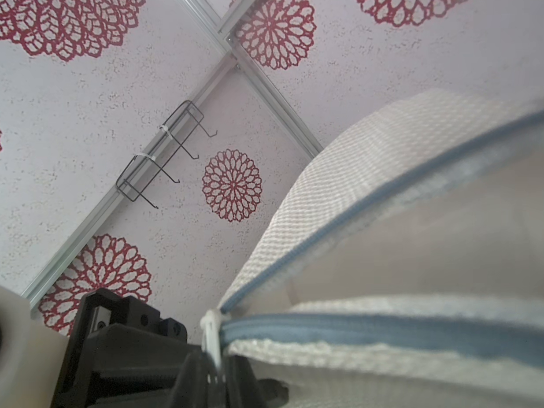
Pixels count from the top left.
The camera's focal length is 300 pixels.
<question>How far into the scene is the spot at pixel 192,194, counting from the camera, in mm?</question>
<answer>669</answer>
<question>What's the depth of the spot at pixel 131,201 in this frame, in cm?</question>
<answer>58</answer>
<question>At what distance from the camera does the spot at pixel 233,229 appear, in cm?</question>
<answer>73</answer>
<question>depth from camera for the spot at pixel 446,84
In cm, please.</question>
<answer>61</answer>
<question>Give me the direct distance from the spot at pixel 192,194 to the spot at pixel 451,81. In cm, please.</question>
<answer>54</answer>
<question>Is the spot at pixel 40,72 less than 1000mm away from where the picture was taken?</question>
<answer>yes</answer>
